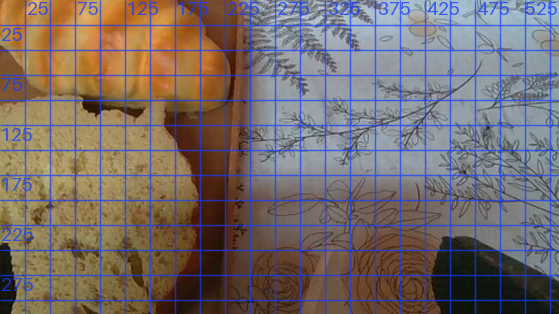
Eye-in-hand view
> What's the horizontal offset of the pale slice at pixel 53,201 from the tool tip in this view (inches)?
left by 2.4 in
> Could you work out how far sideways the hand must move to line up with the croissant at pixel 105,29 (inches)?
left by 1.9 in
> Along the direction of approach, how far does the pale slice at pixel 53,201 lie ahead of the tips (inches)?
2.3 in
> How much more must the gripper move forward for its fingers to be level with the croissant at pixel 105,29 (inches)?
4.4 in
